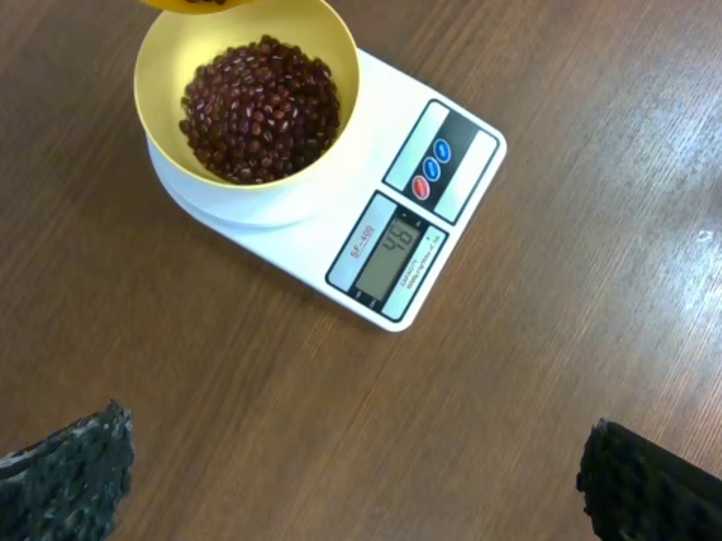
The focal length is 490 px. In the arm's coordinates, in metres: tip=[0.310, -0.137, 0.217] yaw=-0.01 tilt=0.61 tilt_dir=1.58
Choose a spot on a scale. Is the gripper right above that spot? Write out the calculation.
Scale: at (358, 230)
Going straight down, the gripper lands at: (367, 374)
Gap right in the picture ≈ -0.006 m
Gap up in the picture ≈ 0.091 m
Picture right, in the arm's axes = (cos(yaw), sin(yaw)) = (cos(-0.01), sin(-0.01)) = (1.000, -0.010)
Picture up, in the arm's axes = (-sin(yaw), cos(yaw)) = (0.010, 1.000)
Move = gap right × picture right + gap up × picture up = -0.006 × (1.000, -0.010) + 0.091 × (0.010, 1.000) = (-0.005, 0.091) m
Goal = tip + move = (0.310, -0.137) + (-0.005, 0.091) = (0.305, -0.046) m
Distance to move = √((-0.005)² + 0.091²) = 0.091 m
Lined up (within 0.02 m)? 0.091 ≥ 0.02, so no
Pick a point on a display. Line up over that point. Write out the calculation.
Display: at (375, 280)
Going straight down, the gripper lands at: (367, 374)
Gap right in the picture ≈ 0.005 m
Gap up in the picture ≈ 0.060 m
Picture right, in the arm's axes = (cos(yaw), sin(yaw)) = (cos(-0.01), sin(-0.01)) = (1.000, -0.010)
Picture up, in the arm's axes = (-sin(yaw), cos(yaw)) = (0.010, 1.000)
Move = gap right × picture right + gap up × picture up = 0.005 × (1.000, -0.010) + 0.060 × (0.010, 1.000) = (0.006, 0.060) m
Goal = tip + move = (0.310, -0.137) + (0.006, 0.060) = (0.316, -0.077) m
Distance to move = √(0.006² + 0.060²) = 0.060 m
Already lined up (within 0.02 m)? 0.060 ≥ 0.02, so no
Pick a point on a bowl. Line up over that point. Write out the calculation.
Bowl: at (188, 38)
Going straight down, the gripper lands at: (367, 374)
Gap right in the picture ≈ -0.104 m
Gap up in the picture ≈ 0.193 m
Picture right, in the arm's axes = (cos(yaw), sin(yaw)) = (cos(-0.01), sin(-0.01)) = (1.000, -0.010)
Picture up, in the arm's axes = (-sin(yaw), cos(yaw)) = (0.010, 1.000)
Move = gap right × picture right + gap up × picture up = -0.104 × (1.000, -0.010) + 0.193 × (0.010, 1.000) = (-0.102, 0.194) m
Goal = tip + move = (0.310, -0.137) + (-0.102, 0.194) = (0.208, 0.057) m
Distance to move = √((-0.102)² + 0.194²) = 0.219 m
Already lined up (within 0.02 m)? 0.219 ≥ 0.02, so no
